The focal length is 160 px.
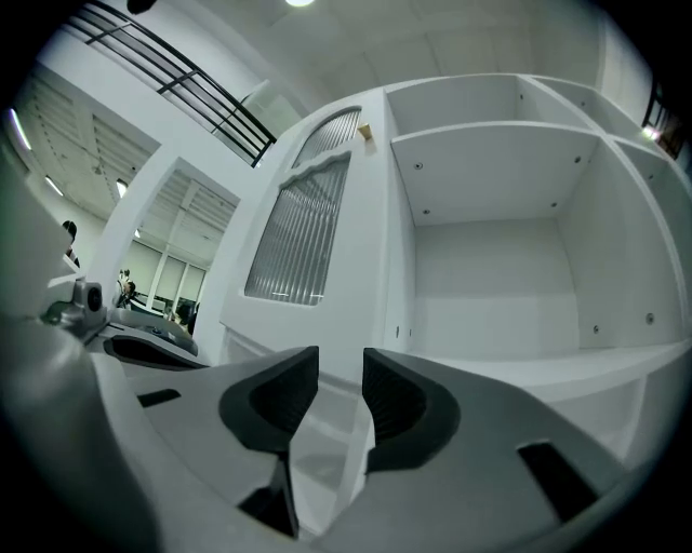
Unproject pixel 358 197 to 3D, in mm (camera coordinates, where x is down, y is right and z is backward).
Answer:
(-88, 15, -182)

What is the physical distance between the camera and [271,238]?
271mm

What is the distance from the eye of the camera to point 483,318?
0.879 feet

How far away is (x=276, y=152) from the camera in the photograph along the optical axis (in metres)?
1.494

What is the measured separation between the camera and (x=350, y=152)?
22.9 centimetres

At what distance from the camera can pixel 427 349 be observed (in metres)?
0.312

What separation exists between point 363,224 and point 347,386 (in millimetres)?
157

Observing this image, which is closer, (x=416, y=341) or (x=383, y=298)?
(x=383, y=298)

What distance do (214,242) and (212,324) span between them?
318.2 centimetres

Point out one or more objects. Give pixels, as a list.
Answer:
- dark railing (196, 81)

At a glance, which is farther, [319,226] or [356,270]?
[319,226]

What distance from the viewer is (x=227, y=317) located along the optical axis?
0.243 metres

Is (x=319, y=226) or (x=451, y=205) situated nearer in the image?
(x=319, y=226)

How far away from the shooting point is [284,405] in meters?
0.063

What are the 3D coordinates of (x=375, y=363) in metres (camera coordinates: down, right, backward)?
(0.052, 0.017, -0.084)

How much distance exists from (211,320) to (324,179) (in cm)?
117.0

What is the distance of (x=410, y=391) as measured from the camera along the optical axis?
58 mm

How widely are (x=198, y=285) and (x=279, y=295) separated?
7186 mm
